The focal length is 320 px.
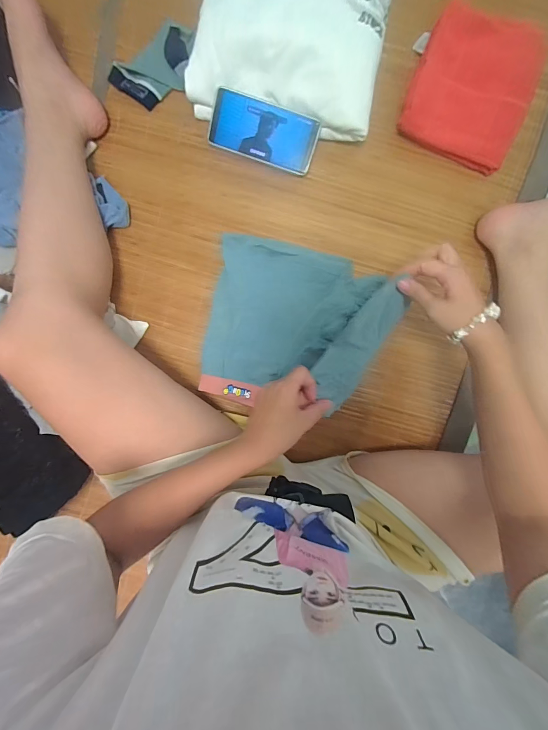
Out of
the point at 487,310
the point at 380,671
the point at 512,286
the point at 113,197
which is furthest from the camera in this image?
the point at 113,197

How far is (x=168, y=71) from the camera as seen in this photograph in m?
0.472

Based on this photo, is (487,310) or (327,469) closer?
(487,310)

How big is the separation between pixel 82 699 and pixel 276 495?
0.730 feet

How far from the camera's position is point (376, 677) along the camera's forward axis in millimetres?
184

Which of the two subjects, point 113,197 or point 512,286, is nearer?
point 512,286

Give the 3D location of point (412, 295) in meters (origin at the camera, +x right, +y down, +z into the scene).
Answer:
(0.166, -0.083, 0.380)

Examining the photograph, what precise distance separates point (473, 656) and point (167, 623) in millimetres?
207

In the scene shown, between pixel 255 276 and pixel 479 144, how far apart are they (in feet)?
1.253

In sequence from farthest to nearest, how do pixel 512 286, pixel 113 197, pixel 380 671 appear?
pixel 113 197
pixel 512 286
pixel 380 671

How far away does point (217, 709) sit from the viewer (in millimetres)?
160

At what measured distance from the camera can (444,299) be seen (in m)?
0.357

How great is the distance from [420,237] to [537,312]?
19.9 centimetres

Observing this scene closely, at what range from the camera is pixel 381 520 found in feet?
1.438

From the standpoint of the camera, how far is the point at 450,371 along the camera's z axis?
520mm

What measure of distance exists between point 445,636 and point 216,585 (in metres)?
0.168

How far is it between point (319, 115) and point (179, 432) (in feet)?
1.600

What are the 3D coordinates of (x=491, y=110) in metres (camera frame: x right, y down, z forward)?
(0.314, -0.367, 0.457)

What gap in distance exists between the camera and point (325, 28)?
40.5 cm

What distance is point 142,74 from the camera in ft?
1.562

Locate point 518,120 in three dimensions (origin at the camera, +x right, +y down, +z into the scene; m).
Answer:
(0.355, -0.355, 0.459)

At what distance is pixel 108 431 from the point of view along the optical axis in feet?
1.256
